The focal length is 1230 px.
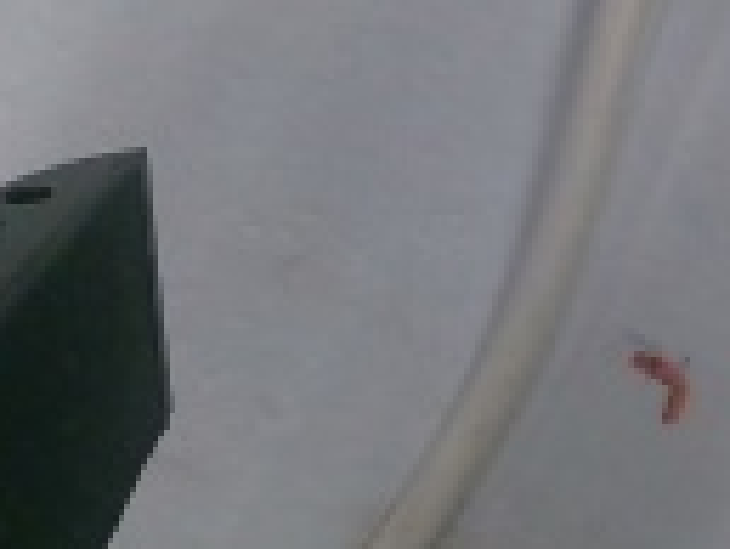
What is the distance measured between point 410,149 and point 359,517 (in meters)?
0.055

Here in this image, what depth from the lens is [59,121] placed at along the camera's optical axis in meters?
0.194

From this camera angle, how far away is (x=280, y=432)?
0.610 feet

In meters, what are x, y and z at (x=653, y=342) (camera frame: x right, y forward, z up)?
(0.042, 0.176, -0.010)

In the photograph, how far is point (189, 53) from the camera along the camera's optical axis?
0.190 m

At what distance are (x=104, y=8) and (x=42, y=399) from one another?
0.117 metres

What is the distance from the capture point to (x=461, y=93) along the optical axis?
18.2 centimetres

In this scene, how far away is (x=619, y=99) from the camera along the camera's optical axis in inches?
6.89

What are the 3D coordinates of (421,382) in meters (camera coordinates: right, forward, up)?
(0.009, 0.182, -0.016)

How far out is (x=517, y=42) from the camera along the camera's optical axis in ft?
0.592

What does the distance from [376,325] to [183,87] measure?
47 millimetres

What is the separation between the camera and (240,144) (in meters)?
0.188

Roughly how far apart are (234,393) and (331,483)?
2.0 cm

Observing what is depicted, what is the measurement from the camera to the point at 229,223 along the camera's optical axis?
0.617ft

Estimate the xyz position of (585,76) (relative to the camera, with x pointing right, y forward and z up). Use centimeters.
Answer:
(3.2, 17.6, 2.9)

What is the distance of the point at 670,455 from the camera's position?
0.575 ft

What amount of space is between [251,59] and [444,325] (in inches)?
1.96
